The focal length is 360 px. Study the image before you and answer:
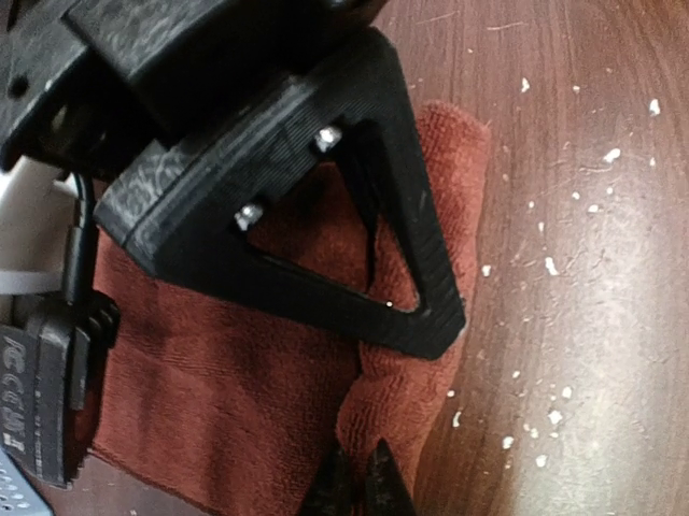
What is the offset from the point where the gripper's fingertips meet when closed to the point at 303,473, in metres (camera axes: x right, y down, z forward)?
(-0.018, 0.016, 0.015)

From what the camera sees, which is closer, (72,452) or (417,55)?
(72,452)

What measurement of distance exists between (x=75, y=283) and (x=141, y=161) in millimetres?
41

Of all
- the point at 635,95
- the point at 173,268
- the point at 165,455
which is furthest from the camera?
the point at 165,455

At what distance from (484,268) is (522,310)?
1.8cm

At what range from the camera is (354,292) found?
79mm

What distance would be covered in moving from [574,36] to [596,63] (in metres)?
0.017

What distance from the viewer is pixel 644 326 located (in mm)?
88

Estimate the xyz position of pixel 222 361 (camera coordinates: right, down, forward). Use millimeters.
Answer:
(-48, 34, 125)

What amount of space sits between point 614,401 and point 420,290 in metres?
0.075

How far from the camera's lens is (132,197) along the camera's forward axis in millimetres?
52

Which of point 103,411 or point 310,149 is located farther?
point 103,411

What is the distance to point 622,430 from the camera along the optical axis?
0.085 metres

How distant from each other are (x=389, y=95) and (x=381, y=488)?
0.081m

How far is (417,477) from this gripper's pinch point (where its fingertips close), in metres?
0.028

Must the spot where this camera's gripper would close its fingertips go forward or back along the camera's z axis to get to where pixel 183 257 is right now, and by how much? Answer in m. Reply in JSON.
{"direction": "back", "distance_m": 0.036}

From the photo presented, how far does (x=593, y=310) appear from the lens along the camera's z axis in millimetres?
95

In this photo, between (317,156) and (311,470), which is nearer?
(317,156)

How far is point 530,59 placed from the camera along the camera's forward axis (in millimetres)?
113

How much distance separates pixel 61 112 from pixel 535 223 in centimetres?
12.0

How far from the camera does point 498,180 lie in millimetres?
112

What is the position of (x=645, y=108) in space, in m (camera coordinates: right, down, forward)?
(0.109, -0.060, 0.095)

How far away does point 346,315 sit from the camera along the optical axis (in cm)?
7.9

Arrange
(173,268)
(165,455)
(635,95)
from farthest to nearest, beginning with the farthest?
1. (165,455)
2. (635,95)
3. (173,268)

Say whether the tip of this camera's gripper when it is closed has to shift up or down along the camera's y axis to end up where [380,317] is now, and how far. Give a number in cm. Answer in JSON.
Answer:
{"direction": "up", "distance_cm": 4.2}

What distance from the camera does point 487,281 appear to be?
108 millimetres

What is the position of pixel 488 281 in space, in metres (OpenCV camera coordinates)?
(0.042, 0.004, 0.108)
